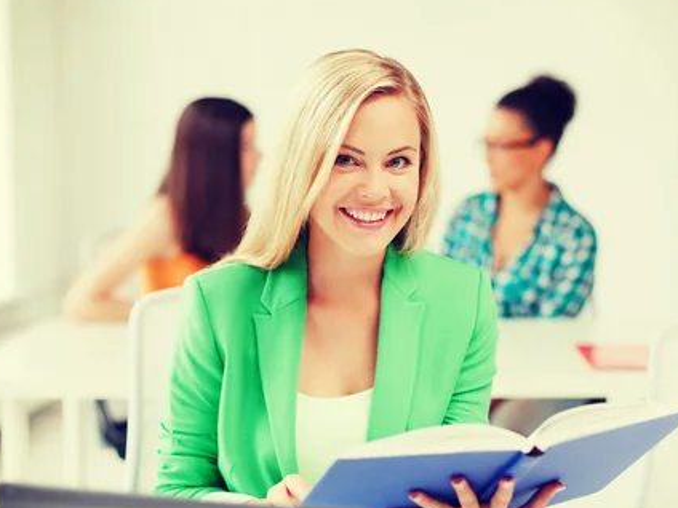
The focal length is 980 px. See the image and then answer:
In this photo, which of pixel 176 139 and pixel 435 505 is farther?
pixel 176 139

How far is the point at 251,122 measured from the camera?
2803 mm

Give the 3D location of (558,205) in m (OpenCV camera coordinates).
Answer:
(0.66, -0.15, 2.92)

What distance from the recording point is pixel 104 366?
2.05 m

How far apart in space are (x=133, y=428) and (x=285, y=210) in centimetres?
47

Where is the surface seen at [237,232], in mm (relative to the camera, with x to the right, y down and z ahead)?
(-257, -54, 2472)

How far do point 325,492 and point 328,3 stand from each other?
2.24 m

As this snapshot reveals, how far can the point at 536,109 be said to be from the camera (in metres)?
2.99

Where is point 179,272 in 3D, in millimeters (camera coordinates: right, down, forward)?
(-402, 47, 2470)

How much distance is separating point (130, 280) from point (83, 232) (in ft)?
1.57

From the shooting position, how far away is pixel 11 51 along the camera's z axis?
2882 mm

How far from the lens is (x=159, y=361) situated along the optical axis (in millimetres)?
1472

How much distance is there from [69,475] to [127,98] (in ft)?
4.02

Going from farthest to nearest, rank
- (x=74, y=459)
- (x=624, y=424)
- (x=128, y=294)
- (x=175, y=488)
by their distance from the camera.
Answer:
(x=128, y=294), (x=74, y=459), (x=175, y=488), (x=624, y=424)

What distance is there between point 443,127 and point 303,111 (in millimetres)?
1813

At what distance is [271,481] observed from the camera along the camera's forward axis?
1174 mm

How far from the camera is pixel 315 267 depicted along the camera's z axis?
1285 mm

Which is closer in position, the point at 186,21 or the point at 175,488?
the point at 175,488

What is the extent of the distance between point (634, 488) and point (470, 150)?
5.37 feet

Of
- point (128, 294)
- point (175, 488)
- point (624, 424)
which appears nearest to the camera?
point (624, 424)

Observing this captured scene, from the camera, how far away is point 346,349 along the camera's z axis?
1.26m

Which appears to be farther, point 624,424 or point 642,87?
point 642,87

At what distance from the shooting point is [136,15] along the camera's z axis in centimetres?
289
